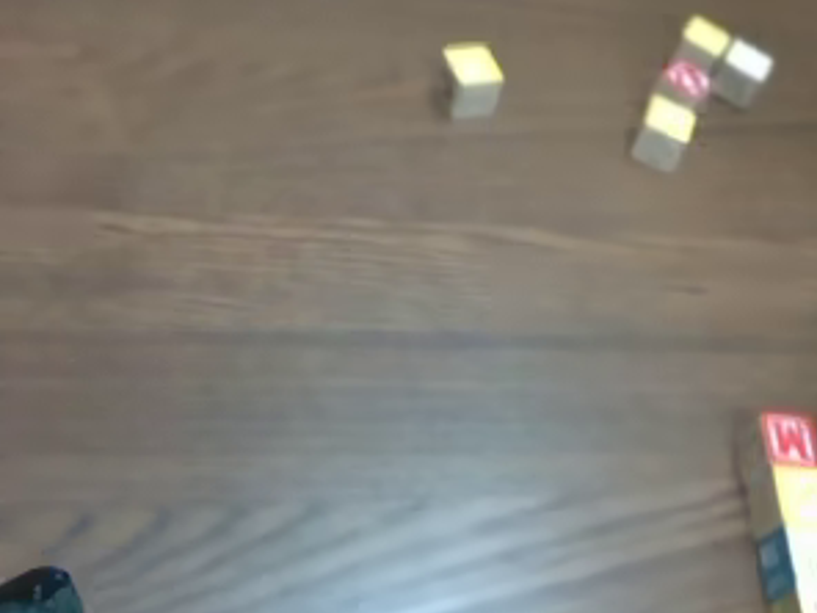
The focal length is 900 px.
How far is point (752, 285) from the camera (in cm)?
55.4
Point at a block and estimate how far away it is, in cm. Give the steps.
Position in the image: (476, 78)
Edge pixels: (472, 42), (478, 116)
Span in the image = sqrt((478 - 472)^2 + (116 - 42)^2) = 74 px
Real span ≈ 4.5 cm
Depth = focal length * real span / span in the image = 900 * 4.5 / 74 = 54.7 cm
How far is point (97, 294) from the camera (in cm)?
43.0
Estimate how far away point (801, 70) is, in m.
0.698
